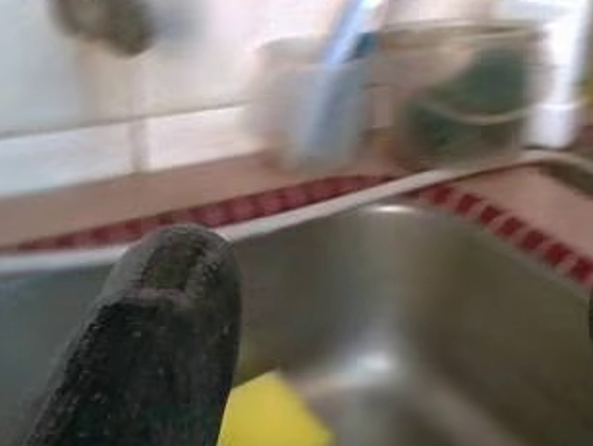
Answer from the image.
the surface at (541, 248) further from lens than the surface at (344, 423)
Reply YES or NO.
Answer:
NO.
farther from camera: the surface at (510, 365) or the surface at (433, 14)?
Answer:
The surface at (433, 14), it's more distant.
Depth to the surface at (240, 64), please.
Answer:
The camera is 529 millimeters from the surface at (240, 64).
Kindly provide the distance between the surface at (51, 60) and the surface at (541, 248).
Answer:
Estimated: 309 millimeters.
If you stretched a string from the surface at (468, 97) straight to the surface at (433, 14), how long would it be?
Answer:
125 millimeters
